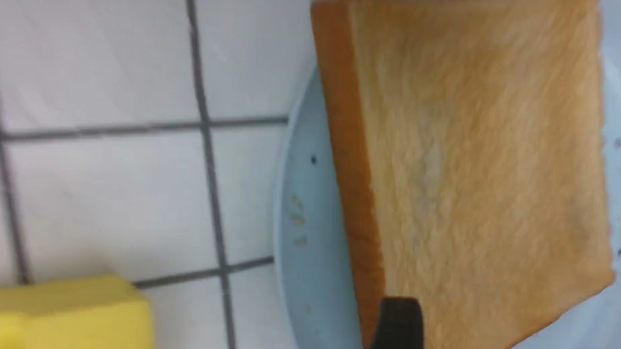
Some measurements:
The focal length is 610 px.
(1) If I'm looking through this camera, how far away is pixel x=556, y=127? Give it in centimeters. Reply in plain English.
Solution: 20.5 centimeters or so.
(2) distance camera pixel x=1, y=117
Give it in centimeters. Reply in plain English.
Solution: Estimated at 14.6 centimeters.
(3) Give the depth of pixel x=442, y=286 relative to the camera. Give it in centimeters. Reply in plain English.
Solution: Roughly 17.9 centimeters.
